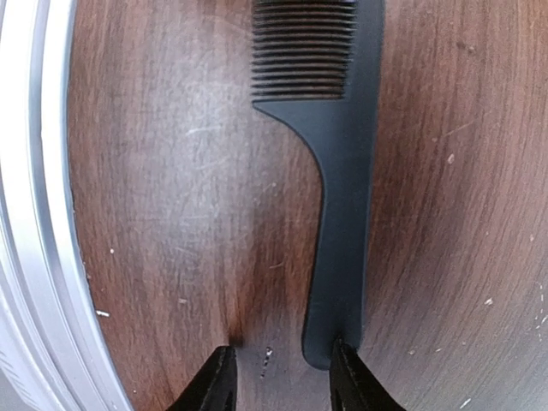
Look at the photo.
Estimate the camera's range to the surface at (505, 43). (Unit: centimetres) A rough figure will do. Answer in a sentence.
The surface at (505, 43) has a depth from the camera of 6 centimetres.
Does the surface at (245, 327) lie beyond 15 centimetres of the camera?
No.
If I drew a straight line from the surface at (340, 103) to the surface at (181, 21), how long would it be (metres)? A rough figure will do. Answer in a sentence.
The straight-line distance between the surface at (340, 103) and the surface at (181, 21) is 0.05 metres.
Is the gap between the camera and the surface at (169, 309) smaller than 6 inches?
Yes.
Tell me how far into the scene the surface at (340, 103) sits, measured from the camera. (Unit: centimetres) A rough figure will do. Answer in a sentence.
The camera is separated from the surface at (340, 103) by 7 centimetres.
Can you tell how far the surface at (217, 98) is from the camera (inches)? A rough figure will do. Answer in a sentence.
From the lens, the surface at (217, 98) is about 3 inches away.
